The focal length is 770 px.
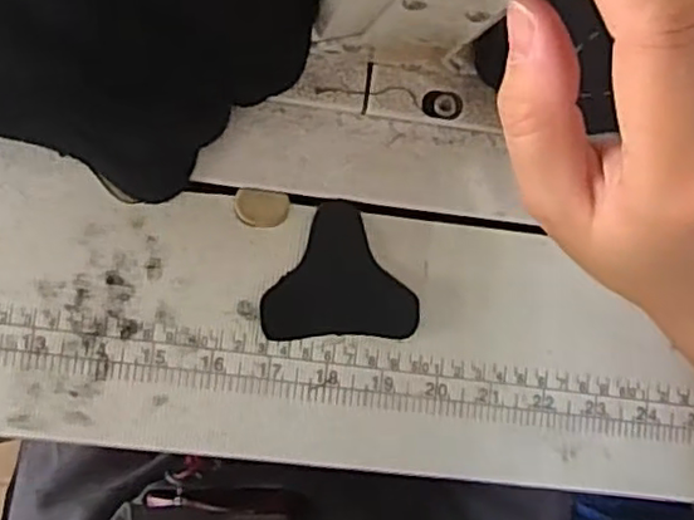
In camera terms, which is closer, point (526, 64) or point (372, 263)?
point (526, 64)

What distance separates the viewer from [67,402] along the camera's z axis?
0.33 meters

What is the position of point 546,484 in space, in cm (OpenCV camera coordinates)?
(9.2, 10.3, 35.7)

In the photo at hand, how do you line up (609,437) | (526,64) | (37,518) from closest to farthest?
(526,64)
(609,437)
(37,518)

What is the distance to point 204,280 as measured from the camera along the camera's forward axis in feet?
1.12

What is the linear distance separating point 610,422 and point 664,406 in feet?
0.09

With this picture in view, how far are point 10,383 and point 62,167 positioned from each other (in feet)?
0.32

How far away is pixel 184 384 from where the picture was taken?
1.100 ft

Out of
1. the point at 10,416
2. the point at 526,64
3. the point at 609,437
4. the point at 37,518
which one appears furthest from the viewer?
the point at 37,518

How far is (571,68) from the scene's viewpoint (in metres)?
0.18

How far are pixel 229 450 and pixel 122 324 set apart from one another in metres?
0.07

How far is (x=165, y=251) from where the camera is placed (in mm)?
339

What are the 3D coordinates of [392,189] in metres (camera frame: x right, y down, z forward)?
(0.021, -0.033, 0.353)

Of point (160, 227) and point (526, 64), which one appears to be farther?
point (160, 227)

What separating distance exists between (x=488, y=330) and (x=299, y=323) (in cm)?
8.8

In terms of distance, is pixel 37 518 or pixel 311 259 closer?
pixel 311 259

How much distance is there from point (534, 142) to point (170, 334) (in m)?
0.20

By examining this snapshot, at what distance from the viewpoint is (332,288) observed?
0.35m

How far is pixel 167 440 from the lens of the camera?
33.1 cm

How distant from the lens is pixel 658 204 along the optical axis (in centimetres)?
17.1

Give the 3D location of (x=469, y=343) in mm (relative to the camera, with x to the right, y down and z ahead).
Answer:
(57, 39, 357)

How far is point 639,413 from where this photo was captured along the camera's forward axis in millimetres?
368
